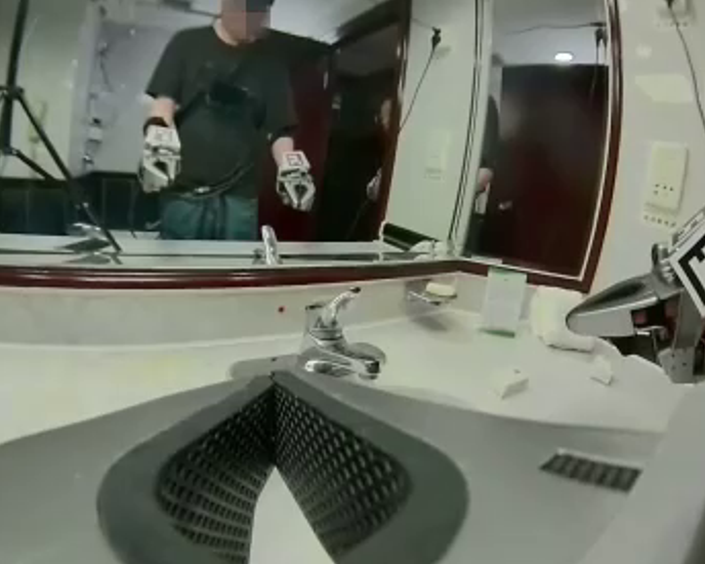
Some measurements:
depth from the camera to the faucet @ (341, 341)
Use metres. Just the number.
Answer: 0.456
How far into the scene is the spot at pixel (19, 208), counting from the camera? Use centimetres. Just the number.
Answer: 99.7
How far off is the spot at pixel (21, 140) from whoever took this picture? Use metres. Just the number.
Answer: 0.864
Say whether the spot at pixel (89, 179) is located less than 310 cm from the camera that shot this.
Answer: Yes
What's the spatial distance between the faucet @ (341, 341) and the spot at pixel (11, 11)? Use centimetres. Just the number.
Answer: 210.0
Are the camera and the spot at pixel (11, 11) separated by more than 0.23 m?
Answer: Yes
